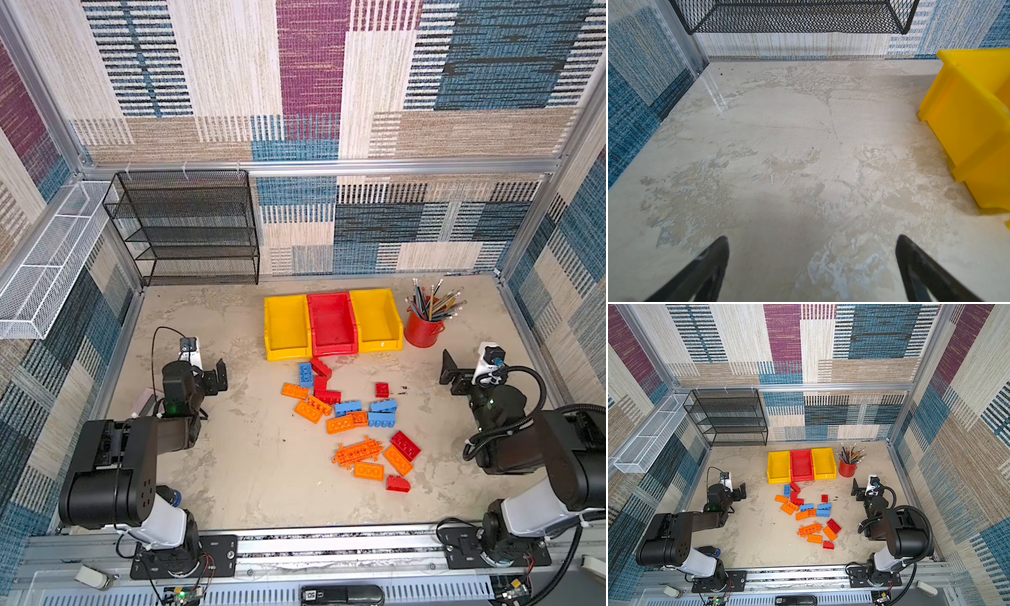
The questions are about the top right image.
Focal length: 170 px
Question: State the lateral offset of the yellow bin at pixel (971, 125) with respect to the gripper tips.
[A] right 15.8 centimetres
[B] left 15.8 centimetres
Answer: [A]

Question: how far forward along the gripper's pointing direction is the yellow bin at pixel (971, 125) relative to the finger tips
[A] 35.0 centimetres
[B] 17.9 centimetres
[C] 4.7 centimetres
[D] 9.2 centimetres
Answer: [D]

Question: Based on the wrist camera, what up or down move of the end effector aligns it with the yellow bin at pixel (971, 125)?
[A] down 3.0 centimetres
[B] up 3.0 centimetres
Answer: [B]

